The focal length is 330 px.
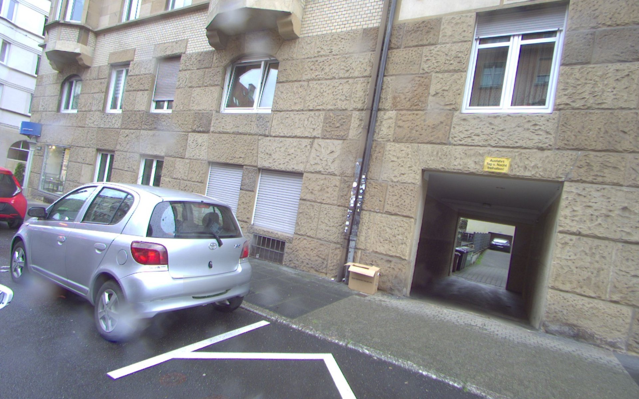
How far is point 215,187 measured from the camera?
9.15 meters

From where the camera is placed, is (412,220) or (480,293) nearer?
(412,220)

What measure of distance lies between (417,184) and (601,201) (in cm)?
272

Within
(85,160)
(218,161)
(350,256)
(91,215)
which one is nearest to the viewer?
(91,215)

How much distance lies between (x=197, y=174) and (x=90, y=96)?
7.44m

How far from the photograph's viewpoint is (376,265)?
647 centimetres

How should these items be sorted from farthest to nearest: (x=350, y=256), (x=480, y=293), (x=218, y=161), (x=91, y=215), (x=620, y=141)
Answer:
(x=480, y=293)
(x=218, y=161)
(x=350, y=256)
(x=620, y=141)
(x=91, y=215)

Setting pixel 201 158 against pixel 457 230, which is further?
pixel 457 230

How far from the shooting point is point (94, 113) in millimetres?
12747

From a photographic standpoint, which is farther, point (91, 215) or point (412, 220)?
point (412, 220)

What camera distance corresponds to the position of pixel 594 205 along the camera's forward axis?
16.0 ft

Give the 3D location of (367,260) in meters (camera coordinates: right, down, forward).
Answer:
(0.92, 1.01, 6.58)

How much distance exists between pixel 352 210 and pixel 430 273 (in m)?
5.68

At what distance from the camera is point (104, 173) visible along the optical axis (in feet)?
42.3

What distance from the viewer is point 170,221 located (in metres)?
3.60

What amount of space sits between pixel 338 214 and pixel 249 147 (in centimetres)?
314

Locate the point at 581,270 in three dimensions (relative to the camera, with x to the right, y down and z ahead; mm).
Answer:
(3878, 893, 4877)

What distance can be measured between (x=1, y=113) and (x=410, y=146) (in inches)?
1332

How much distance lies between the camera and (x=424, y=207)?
6.76m

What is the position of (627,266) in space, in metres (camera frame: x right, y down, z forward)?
(4.33, 0.78, 4.63)

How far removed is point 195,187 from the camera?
9385 mm

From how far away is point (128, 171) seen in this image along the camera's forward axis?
36.8ft

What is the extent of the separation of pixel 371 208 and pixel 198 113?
20.0 ft
